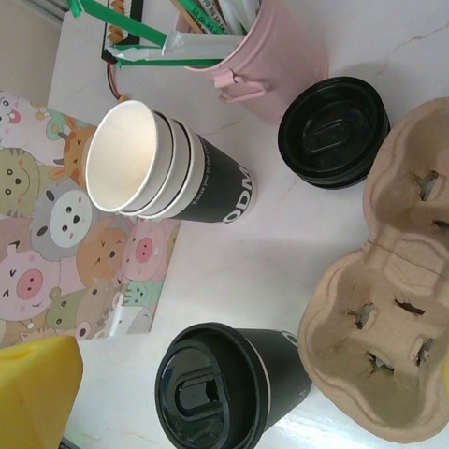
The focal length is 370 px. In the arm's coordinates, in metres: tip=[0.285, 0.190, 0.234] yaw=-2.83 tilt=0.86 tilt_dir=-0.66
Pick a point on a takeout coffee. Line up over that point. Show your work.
Takeout coffee: at (232, 383)
Where the gripper would land: (418, 323)
Offset right in the image ≈ -0.086 m
Offset up in the image ≈ -0.033 m
Image right, in the arm's axes = (cos(yaw), sin(yaw)) = (cos(-2.83), sin(-2.83)) = (-0.952, -0.307)
Image up, in the arm's axes = (-sin(yaw), cos(yaw)) = (0.307, -0.952)
Move = offset right * image right + offset up * image up = -0.086 * (-0.952, -0.307) + (-0.033) * (0.307, -0.952) = (0.072, 0.058) m
Target = tip + move = (0.285, 0.190) + (0.072, 0.058) = (0.357, 0.248) m
Length of the move = sqrt(0.072^2 + 0.058^2) = 0.092 m
Lined up before the move (within 0.02 m)? 0.092 >= 0.02, so no
